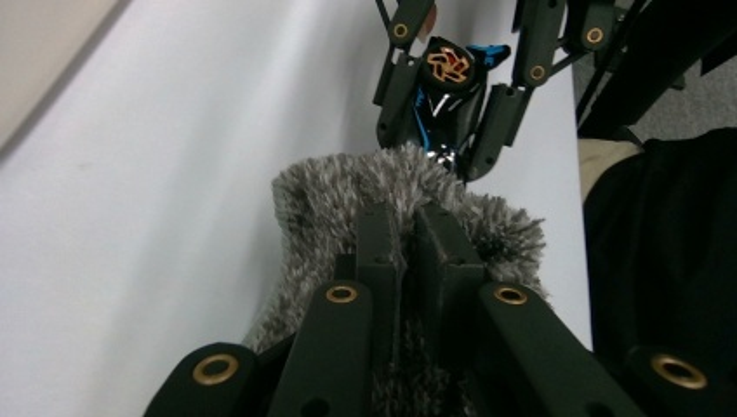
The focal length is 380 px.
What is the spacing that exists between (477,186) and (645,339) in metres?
0.169

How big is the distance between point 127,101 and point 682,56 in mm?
497

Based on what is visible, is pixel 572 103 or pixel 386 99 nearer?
pixel 386 99

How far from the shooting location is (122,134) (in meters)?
0.192

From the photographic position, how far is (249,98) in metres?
0.209

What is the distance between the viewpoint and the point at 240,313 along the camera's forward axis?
0.168 meters

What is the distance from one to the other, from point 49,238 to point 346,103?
15.8 centimetres

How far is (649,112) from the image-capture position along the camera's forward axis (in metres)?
1.126

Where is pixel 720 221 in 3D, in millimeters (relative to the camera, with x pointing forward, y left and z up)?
(259, -244, -9)

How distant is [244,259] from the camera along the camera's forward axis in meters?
0.177

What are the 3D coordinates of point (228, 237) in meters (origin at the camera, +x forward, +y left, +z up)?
(0.180, 0.067, -0.013)

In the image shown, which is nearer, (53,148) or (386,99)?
(386,99)

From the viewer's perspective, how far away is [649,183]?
0.315 meters

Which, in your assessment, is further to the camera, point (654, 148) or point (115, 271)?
point (654, 148)

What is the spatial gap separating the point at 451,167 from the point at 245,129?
0.113 metres

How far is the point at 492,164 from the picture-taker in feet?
0.508

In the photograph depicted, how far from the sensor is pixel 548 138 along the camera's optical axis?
22.3cm

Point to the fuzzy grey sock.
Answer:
(391, 197)
